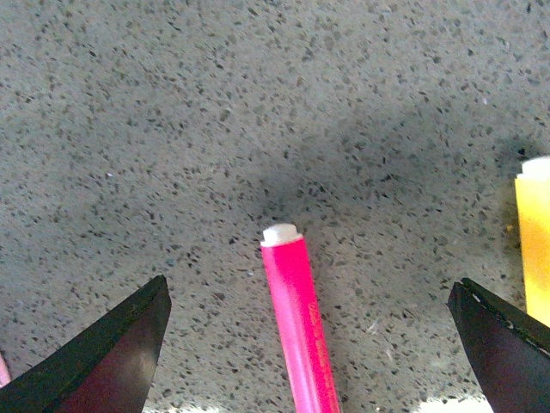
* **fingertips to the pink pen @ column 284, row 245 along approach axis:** 1.8 centimeters
